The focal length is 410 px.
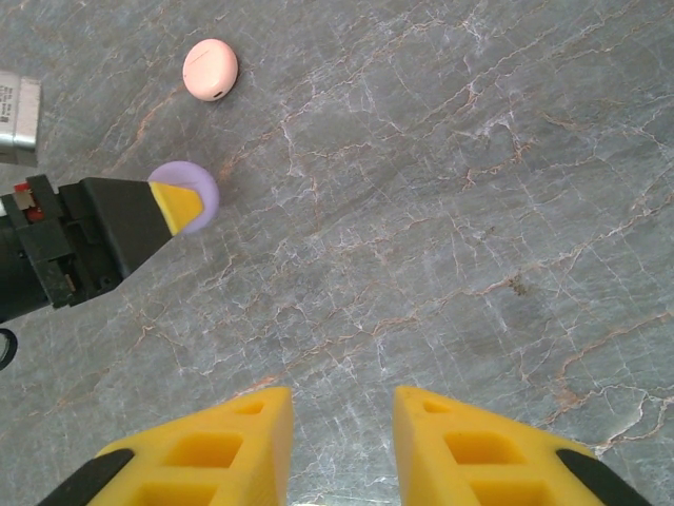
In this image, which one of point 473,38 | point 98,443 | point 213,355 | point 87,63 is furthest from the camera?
point 87,63

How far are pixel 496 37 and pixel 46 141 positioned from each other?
455 mm

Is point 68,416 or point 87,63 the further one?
point 87,63

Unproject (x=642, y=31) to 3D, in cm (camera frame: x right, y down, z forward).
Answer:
(16.8, -12.2, 22.8)

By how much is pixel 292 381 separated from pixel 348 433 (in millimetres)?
52

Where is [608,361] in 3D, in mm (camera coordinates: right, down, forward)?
(142, 59, 216)

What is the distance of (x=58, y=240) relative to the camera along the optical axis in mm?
198

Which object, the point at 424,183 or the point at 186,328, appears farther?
the point at 186,328

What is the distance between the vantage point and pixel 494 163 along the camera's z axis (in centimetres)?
25.2

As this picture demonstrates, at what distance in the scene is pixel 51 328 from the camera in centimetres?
40.2

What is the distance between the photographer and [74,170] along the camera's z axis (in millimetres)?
416

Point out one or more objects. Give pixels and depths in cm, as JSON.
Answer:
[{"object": "table", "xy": [474, 211], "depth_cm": 25.3}, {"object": "pink case", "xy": [211, 69], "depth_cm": 33.0}]

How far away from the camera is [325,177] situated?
298 mm

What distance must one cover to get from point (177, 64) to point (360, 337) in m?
0.297

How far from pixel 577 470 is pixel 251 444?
48mm

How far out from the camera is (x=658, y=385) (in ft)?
0.679

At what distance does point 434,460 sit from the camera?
0.061m

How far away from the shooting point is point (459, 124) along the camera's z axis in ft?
0.863
